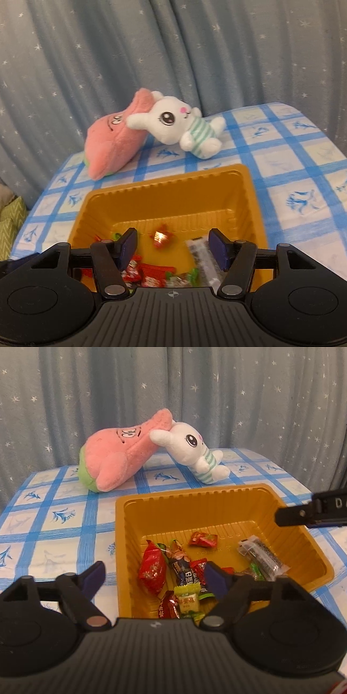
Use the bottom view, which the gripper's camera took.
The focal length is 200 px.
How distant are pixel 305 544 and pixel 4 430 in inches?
33.10

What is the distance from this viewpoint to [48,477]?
1.616 ft

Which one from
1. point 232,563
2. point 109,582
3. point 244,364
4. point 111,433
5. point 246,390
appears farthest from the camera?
point 246,390

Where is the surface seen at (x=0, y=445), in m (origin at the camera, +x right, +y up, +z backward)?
(-0.587, 0.257, -0.453)

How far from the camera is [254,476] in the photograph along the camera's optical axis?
510 millimetres

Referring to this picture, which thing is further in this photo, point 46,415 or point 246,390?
point 246,390

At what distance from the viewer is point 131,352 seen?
0.401m

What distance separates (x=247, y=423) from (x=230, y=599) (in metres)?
0.788

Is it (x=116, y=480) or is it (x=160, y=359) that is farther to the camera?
(x=160, y=359)

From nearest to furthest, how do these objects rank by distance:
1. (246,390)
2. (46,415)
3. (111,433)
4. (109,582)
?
(109,582) → (111,433) → (46,415) → (246,390)

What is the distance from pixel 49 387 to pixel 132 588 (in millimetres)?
622

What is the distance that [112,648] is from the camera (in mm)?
47

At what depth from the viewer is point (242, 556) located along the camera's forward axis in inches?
11.70

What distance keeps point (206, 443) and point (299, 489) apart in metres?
0.349

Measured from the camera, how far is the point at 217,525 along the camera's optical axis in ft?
1.138

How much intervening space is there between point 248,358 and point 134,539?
0.742 metres

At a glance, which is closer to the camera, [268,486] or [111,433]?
[268,486]

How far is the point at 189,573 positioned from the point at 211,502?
130 millimetres

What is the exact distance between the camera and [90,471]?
364 millimetres

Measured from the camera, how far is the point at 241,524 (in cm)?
35.2

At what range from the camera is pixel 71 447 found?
56.0 centimetres

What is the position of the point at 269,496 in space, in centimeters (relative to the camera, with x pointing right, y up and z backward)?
(17.1, 4.1, -32.3)

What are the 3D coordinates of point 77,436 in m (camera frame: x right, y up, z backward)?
(-0.306, 0.273, -0.547)
